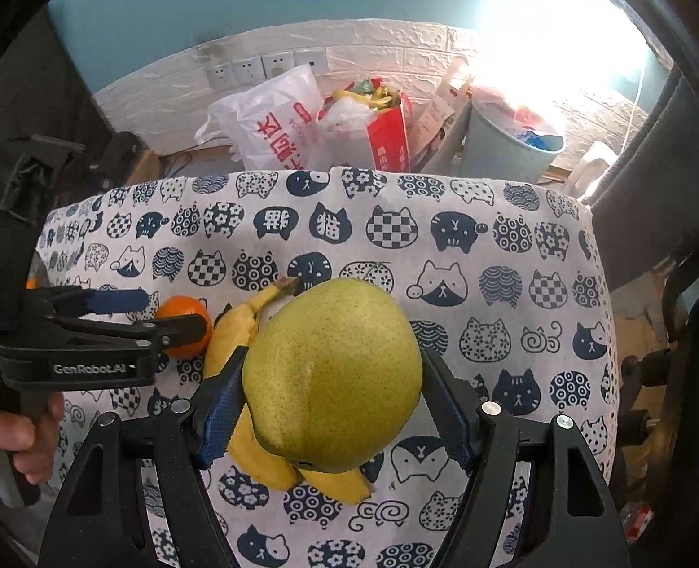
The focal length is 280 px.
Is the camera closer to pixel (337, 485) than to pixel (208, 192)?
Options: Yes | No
Yes

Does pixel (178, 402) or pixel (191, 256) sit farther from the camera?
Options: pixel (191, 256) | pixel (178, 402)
pixel (191, 256)

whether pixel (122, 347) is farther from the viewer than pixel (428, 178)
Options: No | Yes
No

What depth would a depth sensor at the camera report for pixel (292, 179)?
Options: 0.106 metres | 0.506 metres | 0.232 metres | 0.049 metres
0.232 metres

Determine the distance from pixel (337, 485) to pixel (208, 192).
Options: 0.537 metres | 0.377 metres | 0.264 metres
0.264 metres

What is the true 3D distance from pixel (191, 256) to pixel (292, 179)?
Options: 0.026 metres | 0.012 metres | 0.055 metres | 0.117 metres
0.117 metres

